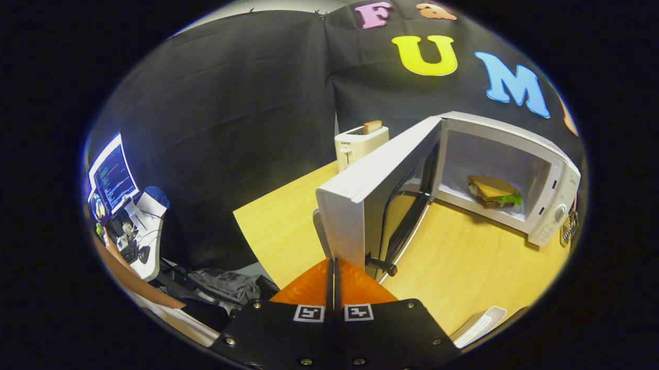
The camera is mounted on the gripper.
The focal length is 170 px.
The depth of the door at (373, 181) is 0.110 meters.
The door at (373, 181) lies at a distance from the spot at (366, 71) of about 0.957 meters.
Between the spot at (299, 264) and the bench at (467, 259), the distance is 0.344 meters.
